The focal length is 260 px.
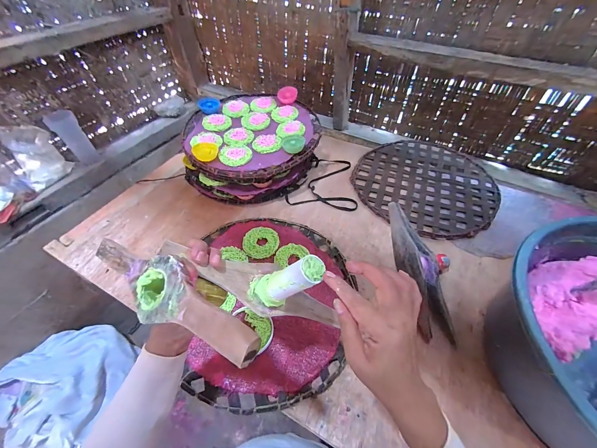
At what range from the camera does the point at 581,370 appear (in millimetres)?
468

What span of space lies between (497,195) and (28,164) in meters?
1.413

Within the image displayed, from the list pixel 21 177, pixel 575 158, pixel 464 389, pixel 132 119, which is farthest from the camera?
pixel 132 119

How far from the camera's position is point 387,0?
0.756m

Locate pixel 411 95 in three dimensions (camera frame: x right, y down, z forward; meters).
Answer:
(0.374, -0.426, 0.856)

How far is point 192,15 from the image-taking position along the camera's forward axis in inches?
40.00

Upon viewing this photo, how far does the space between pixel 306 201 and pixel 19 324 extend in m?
1.082

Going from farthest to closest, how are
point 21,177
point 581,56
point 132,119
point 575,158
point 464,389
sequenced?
1. point 132,119
2. point 21,177
3. point 575,158
4. point 581,56
5. point 464,389

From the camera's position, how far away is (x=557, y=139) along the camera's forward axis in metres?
0.712

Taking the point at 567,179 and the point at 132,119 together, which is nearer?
the point at 567,179

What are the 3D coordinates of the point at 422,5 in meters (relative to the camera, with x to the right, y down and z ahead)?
(0.348, -0.613, 0.724)

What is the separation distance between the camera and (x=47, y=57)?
787 mm

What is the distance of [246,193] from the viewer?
2.177 feet

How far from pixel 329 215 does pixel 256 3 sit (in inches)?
31.41

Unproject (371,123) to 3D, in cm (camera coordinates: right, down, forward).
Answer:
(27.5, -37.8, 97.1)

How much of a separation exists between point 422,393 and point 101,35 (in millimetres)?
1293

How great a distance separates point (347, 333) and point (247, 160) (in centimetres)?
50.4

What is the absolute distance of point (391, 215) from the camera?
55.5 centimetres

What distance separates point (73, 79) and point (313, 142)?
86.2cm

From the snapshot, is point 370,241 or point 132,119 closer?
point 370,241

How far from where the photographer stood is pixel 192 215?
662 mm

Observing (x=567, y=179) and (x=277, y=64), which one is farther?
(x=277, y=64)

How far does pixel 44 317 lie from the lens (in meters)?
0.950
